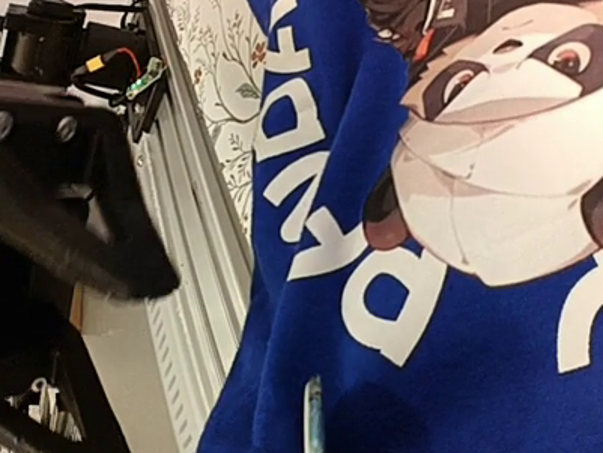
I want to know how far pixel (x=518, y=221) is from the camera. (in millimetres)
Answer: 121 millimetres
How far is pixel (x=230, y=199) from me, looking through this camera in millimetres?
Answer: 281 millimetres
From where the camera stands, is pixel (x=205, y=234) or pixel (x=499, y=447) closer?
Answer: Pixel (x=499, y=447)
the depth at pixel (x=24, y=140) in millimetres?
Answer: 118 millimetres
Pixel (x=226, y=176) — depth in millimetres?
Answer: 288 millimetres
How far off is pixel (x=299, y=140) from whoever took this picture in millimetres?
Answer: 182 millimetres
Say how far pixel (x=205, y=234) is from pixel (x=499, y=447). (in millimetres)
Answer: 225 millimetres
